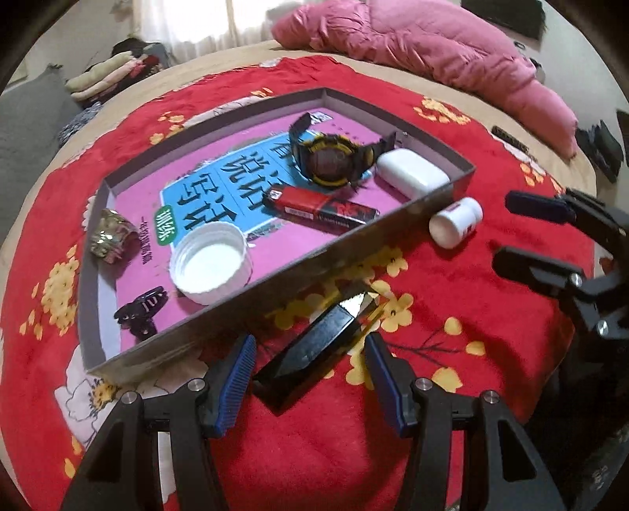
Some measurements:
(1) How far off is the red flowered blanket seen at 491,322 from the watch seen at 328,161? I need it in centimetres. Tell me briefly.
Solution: Around 15.5 cm.
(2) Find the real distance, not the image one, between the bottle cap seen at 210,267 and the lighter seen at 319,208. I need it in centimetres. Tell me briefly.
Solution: About 7.7 cm, straight-line.
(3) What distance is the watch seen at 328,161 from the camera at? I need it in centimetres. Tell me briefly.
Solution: Depth: 15.4 cm.
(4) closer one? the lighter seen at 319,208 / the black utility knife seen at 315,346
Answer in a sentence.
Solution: The black utility knife is closest.
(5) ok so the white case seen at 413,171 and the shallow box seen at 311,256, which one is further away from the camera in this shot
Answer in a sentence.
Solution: It would be the white case.
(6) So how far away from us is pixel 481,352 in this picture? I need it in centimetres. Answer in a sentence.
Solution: I'd estimate 11.3 cm.
